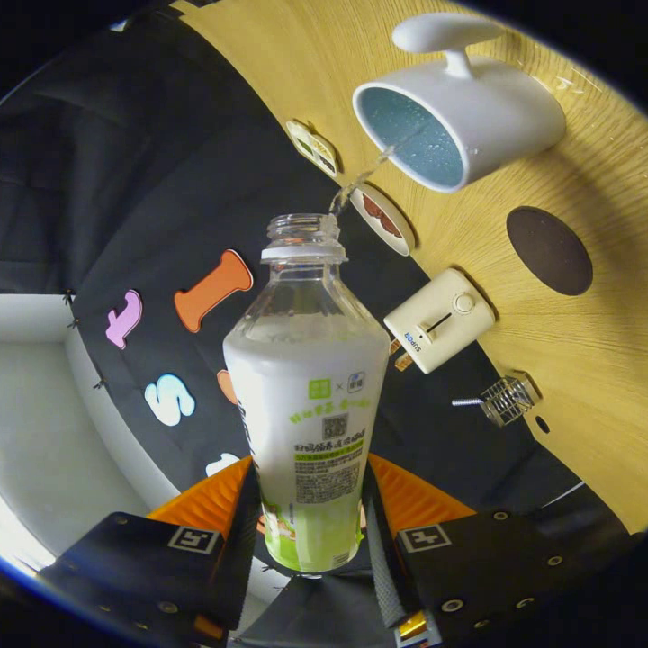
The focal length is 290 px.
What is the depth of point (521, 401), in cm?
38.9
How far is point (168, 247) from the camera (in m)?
0.849
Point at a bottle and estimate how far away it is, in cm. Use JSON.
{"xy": [306, 343], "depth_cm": 8.2}
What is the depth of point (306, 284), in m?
0.095
